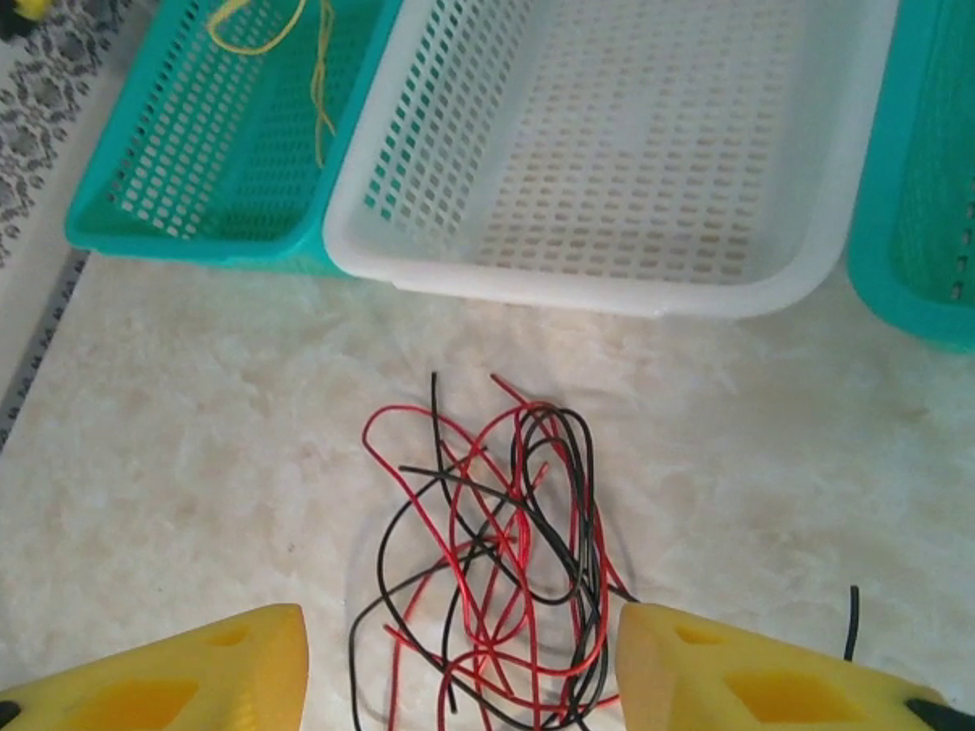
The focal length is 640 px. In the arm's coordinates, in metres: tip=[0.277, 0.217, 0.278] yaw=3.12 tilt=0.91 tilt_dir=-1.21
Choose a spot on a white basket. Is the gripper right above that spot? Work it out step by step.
White basket: pixel (639, 157)
Spot straight below the gripper: (688, 640)
Offset right in the image ≈ 0.011 m, after correcting for the viewing angle (in raw pixels, the point is left of the landing spot)
Offset up in the image ≈ 0.288 m
Image right, in the arm's axes = (cos(yaw), sin(yaw)) = (cos(3.12), sin(3.12)) = (-1.000, 0.022)
Image up, in the arm's axes = (-sin(yaw), cos(yaw)) = (-0.022, -1.000)
Move = offset right × image right + offset up × image up = 0.011 × (-1.000, 0.022) + 0.288 × (-0.022, -1.000) = (-0.017, -0.288) m
Target = tip + move = (0.277, 0.217) + (-0.017, -0.288) = (0.260, -0.071) m
Distance to move = √((-0.017)² + (-0.288)²) = 0.289 m
Lined up (within 0.02 m)? 0.289 ≥ 0.02, so no
